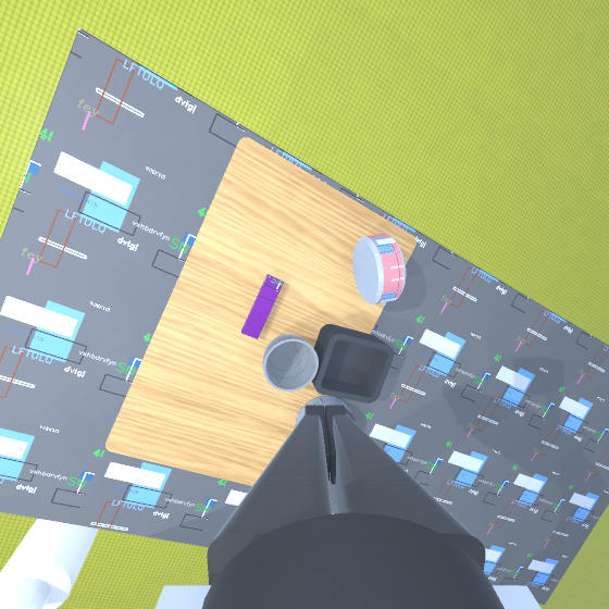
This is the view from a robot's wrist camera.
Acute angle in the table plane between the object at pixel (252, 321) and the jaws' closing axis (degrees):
64°
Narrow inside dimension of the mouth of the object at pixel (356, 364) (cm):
7 cm
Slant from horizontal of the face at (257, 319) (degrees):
1°
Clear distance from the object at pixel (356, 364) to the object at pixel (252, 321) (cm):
8 cm
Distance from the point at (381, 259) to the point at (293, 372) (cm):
19 cm
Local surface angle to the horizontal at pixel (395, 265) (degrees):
11°
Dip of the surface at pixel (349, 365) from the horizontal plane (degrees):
0°
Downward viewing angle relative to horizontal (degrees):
72°
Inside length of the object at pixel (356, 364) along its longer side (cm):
8 cm
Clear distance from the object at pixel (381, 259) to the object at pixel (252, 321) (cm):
10 cm
